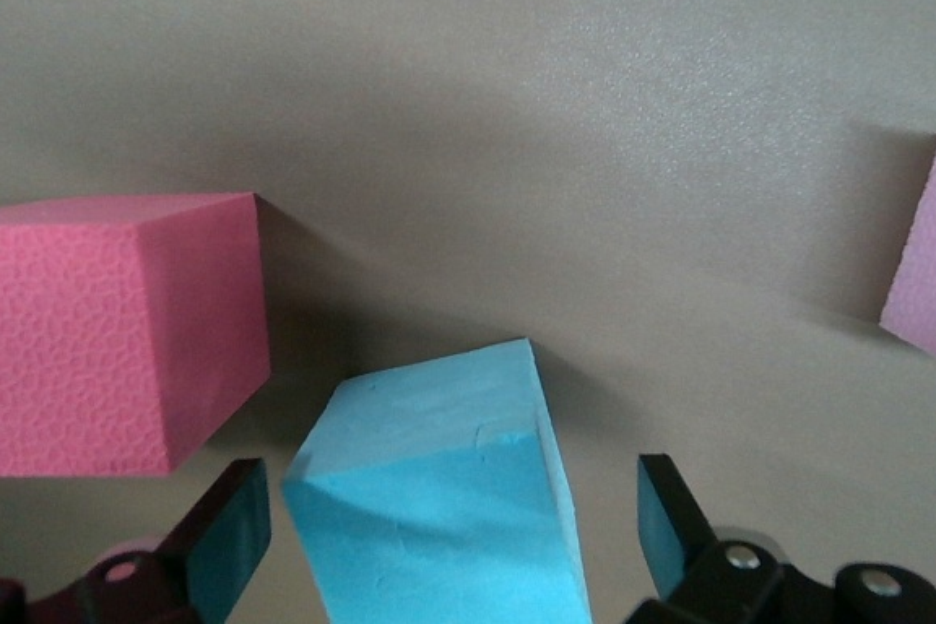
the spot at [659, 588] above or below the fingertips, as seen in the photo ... below
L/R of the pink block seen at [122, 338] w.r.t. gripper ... left
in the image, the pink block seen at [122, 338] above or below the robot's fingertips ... above
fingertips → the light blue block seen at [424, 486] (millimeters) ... 29
